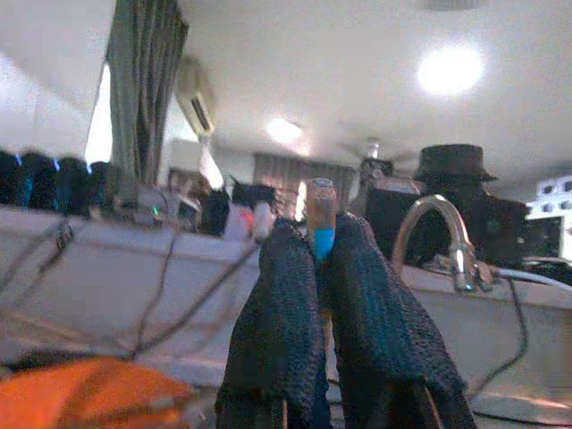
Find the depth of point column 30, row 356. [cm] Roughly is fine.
52 centimetres
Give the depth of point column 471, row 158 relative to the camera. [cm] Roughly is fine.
75 centimetres
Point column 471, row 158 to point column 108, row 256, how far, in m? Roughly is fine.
0.71 metres
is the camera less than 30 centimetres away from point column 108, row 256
no
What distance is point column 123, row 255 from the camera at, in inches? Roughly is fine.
22 inches
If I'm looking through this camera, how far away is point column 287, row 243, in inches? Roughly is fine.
3 inches
